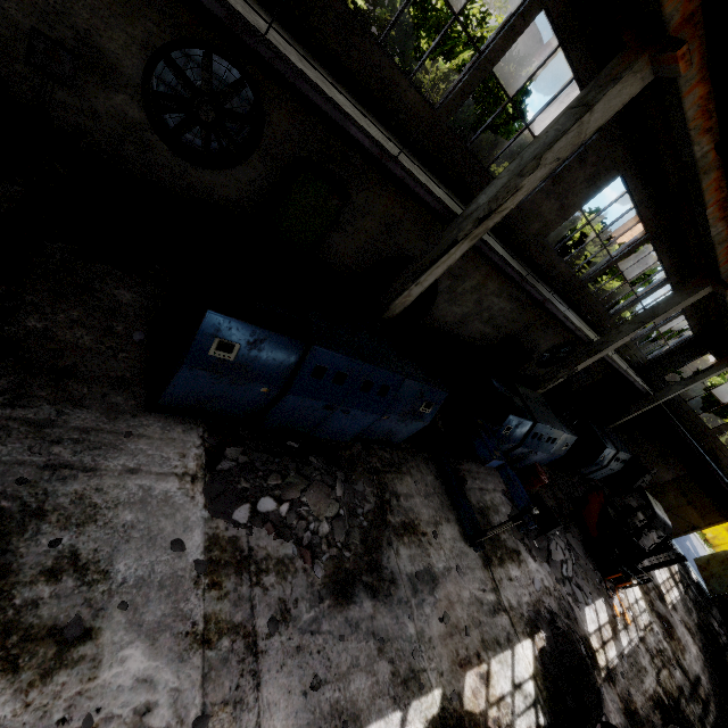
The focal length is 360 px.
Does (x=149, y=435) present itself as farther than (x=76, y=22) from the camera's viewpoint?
No

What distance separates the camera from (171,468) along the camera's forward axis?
4766 mm

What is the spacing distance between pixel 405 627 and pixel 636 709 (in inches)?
298

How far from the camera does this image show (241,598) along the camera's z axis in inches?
174

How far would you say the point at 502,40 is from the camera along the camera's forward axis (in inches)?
295

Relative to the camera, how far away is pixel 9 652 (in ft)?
9.95

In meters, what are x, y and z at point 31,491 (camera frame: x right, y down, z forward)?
(-3.39, 1.31, 3.71)

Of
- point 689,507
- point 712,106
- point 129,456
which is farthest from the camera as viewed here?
point 689,507

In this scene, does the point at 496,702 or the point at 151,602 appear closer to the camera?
the point at 151,602

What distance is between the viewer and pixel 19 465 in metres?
3.78

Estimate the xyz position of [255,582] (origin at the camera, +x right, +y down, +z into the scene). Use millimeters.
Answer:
(-1379, 2780, 4621)

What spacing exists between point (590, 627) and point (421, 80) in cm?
2132

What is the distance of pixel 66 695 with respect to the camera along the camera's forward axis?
3096 millimetres

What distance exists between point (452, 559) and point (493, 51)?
10511mm

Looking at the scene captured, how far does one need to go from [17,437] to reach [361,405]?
4.44 m

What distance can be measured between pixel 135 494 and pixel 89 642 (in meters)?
1.41

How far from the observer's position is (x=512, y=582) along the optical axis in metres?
8.24

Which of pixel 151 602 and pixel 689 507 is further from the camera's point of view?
pixel 689 507

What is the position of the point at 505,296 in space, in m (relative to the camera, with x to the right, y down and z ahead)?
(5.47, -2.62, 14.07)

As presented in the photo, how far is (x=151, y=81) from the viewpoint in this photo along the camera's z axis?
678cm

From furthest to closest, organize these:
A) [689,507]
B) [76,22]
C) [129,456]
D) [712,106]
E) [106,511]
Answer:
[689,507], [712,106], [76,22], [129,456], [106,511]

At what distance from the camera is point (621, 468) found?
17531mm

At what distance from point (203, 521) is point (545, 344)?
17.3 m
